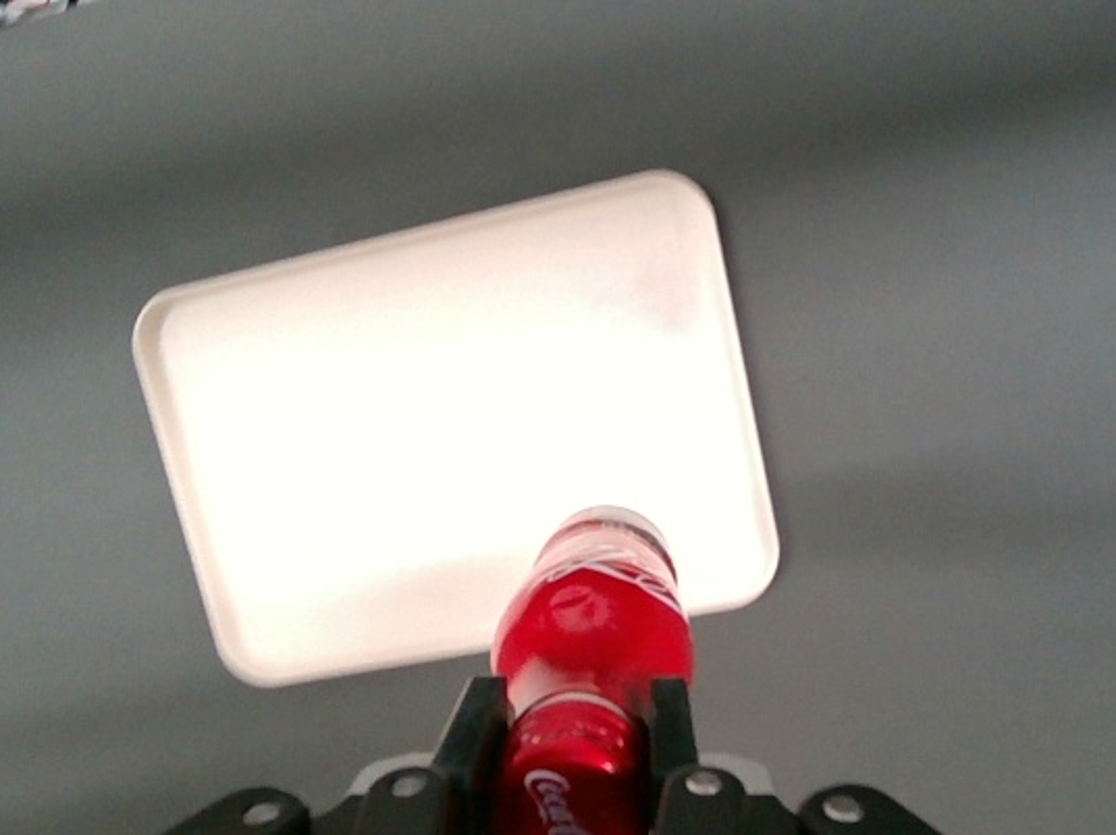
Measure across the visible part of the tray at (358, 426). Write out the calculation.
Real size ≈ 38.0 cm
Edges: (174, 494), (744, 380)
Apparent size = sqrt((744 - 174)^2 + (494 - 380)^2) = 581 px
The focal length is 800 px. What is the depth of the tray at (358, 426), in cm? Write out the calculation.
Depth = focal length * real size / apparent size = 800 * 38.0 / 581 = 52.3 cm
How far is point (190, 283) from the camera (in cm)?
50.8
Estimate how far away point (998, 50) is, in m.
0.449
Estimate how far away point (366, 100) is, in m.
0.483
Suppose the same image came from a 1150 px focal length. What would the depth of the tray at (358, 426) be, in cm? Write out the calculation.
Depth = focal length * real size / apparent size = 1150 * 38.0 / 581 = 75.2 cm
